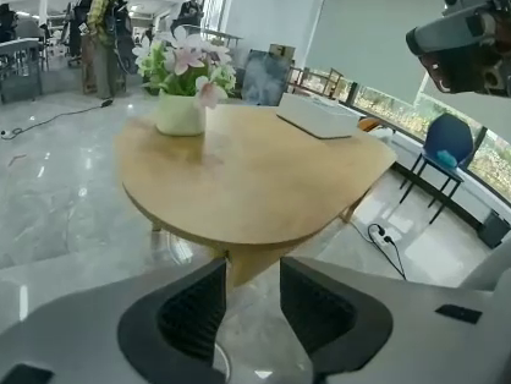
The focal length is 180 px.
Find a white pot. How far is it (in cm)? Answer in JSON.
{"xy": [177, 116], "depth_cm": 32.0}
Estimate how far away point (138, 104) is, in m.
1.837
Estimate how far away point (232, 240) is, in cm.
18.4
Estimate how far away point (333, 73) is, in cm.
208.8
